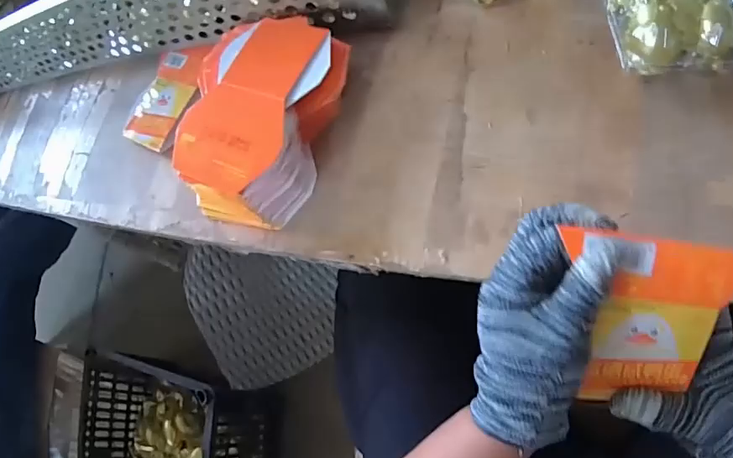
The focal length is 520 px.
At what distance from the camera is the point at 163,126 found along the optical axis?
0.530m

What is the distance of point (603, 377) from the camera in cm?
28.2

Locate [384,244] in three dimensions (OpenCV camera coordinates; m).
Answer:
(0.014, 0.012, 0.418)

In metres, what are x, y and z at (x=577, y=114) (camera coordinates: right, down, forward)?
(0.171, -0.096, 0.397)

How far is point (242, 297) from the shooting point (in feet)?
3.105

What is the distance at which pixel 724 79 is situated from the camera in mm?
364

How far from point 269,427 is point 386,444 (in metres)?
0.487

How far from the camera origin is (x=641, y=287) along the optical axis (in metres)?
0.250

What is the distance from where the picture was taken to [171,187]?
512 mm

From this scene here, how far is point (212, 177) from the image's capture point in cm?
43.1

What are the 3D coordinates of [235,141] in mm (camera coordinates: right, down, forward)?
(-115, -72, 432)

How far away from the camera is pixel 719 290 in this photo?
23.6 cm

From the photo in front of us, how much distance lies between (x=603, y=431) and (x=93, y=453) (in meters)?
0.841

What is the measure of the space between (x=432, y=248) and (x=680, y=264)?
199 millimetres

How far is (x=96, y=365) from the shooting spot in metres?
0.817
